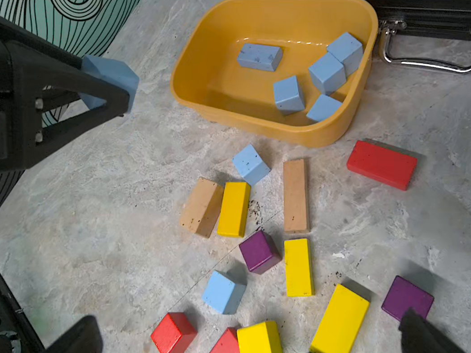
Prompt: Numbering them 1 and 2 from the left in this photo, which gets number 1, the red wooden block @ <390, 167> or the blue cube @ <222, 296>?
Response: The blue cube.

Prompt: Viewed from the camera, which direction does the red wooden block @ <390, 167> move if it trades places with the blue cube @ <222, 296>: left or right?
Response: Left.

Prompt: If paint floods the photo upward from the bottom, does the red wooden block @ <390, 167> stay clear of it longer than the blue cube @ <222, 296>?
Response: Yes.

